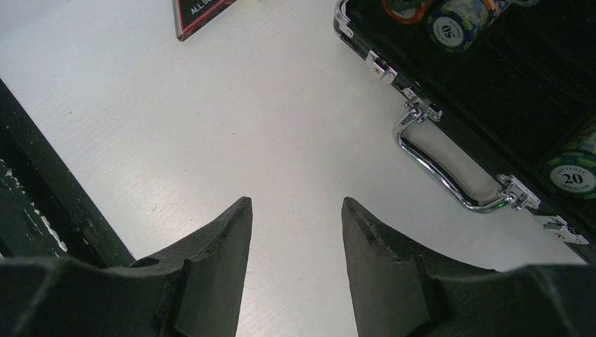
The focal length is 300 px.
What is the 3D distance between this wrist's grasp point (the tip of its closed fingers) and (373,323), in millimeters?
71

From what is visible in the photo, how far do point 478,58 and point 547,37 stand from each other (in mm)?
54

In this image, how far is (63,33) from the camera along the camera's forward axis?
28.1 centimetres

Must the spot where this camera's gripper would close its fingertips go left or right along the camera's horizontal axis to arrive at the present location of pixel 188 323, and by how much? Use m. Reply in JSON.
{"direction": "left", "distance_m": 0.022}

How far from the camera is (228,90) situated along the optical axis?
0.27 m

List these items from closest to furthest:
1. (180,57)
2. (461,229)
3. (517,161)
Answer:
1. (517,161)
2. (461,229)
3. (180,57)

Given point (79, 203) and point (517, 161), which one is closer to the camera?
point (517, 161)

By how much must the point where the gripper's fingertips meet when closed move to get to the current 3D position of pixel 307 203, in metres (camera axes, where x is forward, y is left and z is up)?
(0.111, -0.007, -0.013)

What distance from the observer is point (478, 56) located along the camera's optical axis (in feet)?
0.83

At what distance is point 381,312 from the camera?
3.16 inches

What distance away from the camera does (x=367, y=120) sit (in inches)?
10.39

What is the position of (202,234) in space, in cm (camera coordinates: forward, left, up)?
(9.6, 3.1, -2.1)

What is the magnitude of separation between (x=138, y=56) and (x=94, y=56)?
0.04 m

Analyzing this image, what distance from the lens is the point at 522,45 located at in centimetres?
24.3

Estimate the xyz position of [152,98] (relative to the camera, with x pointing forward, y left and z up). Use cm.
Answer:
(27.3, 13.4, 6.3)

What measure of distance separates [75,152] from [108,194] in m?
0.05

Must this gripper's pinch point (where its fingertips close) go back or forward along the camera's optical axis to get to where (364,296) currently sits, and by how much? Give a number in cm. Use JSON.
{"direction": "back", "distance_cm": 5.1}

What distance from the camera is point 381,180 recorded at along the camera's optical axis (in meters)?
0.26

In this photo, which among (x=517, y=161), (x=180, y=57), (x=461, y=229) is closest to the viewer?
(x=517, y=161)

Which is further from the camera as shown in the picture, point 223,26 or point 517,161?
point 223,26

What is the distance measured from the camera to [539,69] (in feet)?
0.80

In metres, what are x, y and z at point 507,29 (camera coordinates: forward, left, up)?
(0.243, -0.168, 0.113)

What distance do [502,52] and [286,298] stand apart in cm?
27.5

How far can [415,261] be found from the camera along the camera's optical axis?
0.238ft

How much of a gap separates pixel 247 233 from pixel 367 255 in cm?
5.9

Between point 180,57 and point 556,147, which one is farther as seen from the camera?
point 180,57

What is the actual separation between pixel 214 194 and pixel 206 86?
97mm
